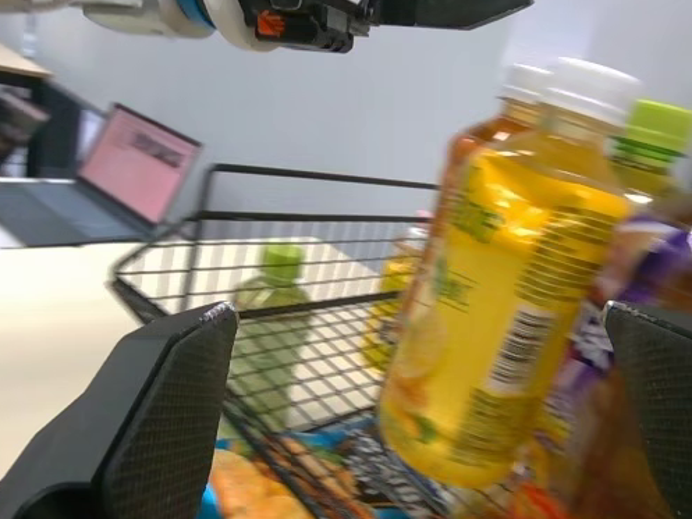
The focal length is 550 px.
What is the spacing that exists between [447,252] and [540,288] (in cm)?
3.7

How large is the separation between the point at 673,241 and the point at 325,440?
232mm

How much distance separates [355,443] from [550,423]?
17.5 cm

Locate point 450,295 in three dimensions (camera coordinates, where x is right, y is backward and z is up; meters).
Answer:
(0.037, -0.188, -0.013)

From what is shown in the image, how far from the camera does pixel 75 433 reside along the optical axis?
0.206 feet

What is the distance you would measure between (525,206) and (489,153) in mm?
26

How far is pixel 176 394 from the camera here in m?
0.075

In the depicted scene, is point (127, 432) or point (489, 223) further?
point (489, 223)

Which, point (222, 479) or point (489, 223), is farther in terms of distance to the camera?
point (222, 479)

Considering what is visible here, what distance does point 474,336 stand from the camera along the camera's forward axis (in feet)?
0.595

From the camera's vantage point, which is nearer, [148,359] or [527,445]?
[148,359]

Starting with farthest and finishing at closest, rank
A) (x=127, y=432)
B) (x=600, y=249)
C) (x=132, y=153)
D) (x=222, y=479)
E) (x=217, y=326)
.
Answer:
(x=132, y=153) → (x=222, y=479) → (x=600, y=249) → (x=217, y=326) → (x=127, y=432)

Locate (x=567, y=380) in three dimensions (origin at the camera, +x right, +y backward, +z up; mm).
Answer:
(69, -165, -38)

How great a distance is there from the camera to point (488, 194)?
0.582 feet

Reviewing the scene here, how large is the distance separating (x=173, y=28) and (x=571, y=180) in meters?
0.193

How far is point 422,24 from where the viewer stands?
9.63 inches

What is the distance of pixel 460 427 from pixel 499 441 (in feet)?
0.048

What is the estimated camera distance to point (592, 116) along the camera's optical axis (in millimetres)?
172

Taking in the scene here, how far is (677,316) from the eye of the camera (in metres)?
0.085

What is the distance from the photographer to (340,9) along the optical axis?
0.802 ft

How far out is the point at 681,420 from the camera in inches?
3.00

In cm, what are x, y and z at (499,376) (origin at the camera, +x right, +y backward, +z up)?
(5.2, -18.0, -3.9)

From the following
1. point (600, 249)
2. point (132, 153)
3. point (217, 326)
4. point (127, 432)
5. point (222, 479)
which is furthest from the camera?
point (132, 153)
